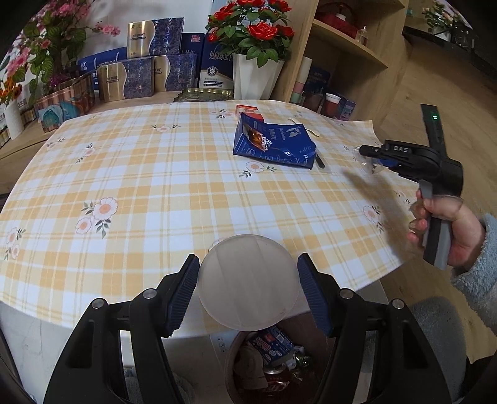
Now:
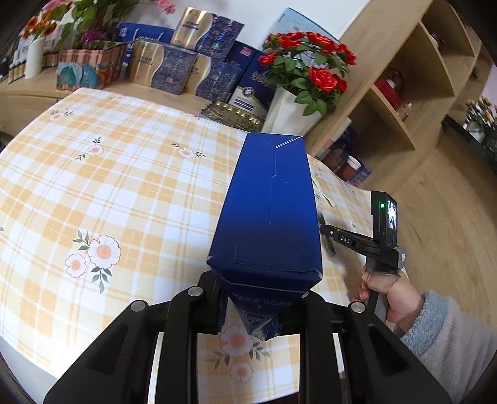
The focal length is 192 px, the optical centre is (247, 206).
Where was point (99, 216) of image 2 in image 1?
[99, 188]
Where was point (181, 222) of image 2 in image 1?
[165, 172]
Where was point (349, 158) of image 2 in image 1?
[327, 95]
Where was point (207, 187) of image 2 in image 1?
[185, 144]
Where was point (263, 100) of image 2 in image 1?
[229, 73]
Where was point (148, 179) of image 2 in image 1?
[134, 154]
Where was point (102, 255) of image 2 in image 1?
[103, 211]
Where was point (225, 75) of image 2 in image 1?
[185, 64]
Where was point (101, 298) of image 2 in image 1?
[103, 241]
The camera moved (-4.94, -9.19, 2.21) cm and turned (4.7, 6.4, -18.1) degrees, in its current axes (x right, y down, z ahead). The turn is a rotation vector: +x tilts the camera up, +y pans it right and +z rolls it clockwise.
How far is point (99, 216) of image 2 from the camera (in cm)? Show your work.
In image 1: (99, 188)
Lens distortion: too large to triangulate
Depth ≈ 17.8 cm
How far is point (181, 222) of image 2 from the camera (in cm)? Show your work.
In image 1: (165, 172)
Lens distortion: too large to triangulate
Depth ≈ 23.5 cm
